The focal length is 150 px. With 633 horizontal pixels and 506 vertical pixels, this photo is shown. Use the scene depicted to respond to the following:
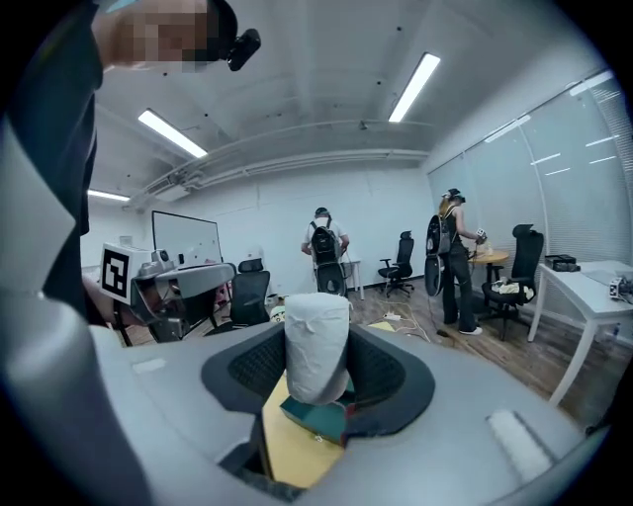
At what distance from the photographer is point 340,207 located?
2.893 meters

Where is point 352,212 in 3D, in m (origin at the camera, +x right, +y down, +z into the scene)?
(0.672, -0.733, 2.885)

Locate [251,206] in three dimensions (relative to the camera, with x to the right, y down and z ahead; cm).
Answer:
(-143.3, -93.1, 295.4)

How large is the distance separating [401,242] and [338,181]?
173.4cm

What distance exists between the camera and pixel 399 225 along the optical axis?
2.821 m

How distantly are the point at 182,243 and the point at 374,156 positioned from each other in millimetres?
3272

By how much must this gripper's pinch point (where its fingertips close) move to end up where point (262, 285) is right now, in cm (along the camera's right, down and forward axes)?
(-61.0, 33.7, 144.4)

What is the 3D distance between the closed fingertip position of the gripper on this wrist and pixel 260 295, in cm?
156.8

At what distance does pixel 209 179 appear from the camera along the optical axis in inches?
97.52

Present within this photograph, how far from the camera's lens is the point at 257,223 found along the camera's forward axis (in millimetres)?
2968

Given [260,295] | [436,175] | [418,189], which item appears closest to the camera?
[260,295]

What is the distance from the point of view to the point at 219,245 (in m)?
2.060

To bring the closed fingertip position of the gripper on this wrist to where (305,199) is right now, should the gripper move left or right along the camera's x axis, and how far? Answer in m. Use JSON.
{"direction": "left", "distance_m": 0.272}

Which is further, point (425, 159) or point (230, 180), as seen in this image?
point (230, 180)

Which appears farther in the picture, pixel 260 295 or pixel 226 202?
pixel 226 202

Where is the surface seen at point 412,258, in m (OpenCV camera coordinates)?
(1.981, 0.187, 2.836)

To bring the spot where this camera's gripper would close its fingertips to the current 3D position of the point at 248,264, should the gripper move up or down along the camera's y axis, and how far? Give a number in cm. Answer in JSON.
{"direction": "down", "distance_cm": 12.5}

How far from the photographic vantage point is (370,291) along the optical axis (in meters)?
2.842

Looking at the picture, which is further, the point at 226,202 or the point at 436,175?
the point at 226,202

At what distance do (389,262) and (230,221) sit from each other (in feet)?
11.467

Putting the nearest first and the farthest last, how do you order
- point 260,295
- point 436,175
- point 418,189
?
point 260,295 → point 436,175 → point 418,189

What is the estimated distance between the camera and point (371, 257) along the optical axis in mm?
2909

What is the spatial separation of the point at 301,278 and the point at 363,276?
1276 mm

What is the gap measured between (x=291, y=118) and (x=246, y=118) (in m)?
0.848

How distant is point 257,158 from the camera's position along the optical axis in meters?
2.944

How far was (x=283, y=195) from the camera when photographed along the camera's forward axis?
9.619 ft

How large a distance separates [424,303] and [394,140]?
127.62 inches
